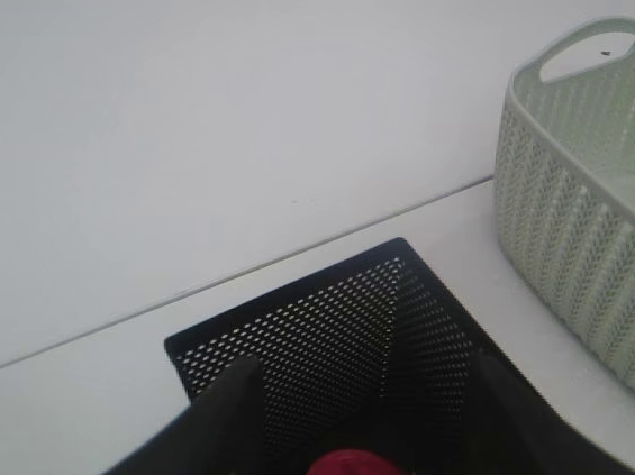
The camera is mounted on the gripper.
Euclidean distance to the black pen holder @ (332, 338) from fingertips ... 5.5 centimetres
